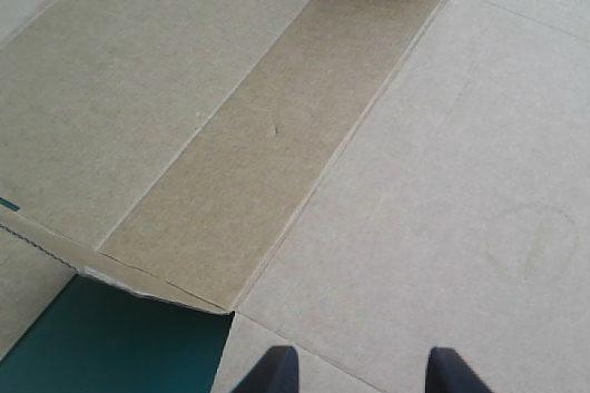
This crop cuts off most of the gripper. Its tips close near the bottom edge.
Query: How far does the board at pixel 445,167 sit to either side of the jaws? [cm]
Result: I'd say 5.2 centimeters right.
Query: how far till the fingertips are even with the board at pixel 445,167
[cm]
Result: It's 22.0 centimeters.
